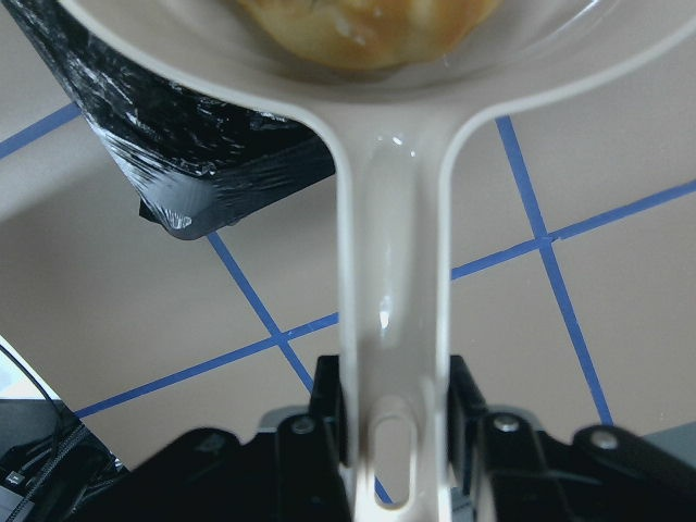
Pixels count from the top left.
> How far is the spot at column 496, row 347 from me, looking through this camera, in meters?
0.437 meters.
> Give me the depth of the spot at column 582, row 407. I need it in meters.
0.461 meters.
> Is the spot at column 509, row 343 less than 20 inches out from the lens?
Yes.
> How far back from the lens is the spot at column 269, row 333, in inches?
17.4 inches.
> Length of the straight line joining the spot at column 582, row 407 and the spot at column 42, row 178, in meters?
0.492 meters.
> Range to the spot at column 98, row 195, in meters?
0.392 meters.
